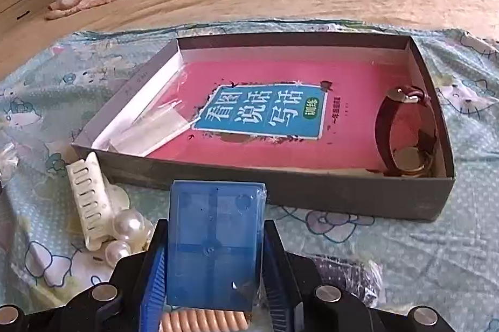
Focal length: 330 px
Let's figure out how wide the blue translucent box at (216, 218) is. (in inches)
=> 1.1 inches
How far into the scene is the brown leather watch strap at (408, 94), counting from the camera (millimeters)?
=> 178 millimeters
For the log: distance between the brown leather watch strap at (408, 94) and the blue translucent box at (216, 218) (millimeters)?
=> 153 millimeters
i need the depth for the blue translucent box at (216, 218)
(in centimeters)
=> 9.8 centimeters
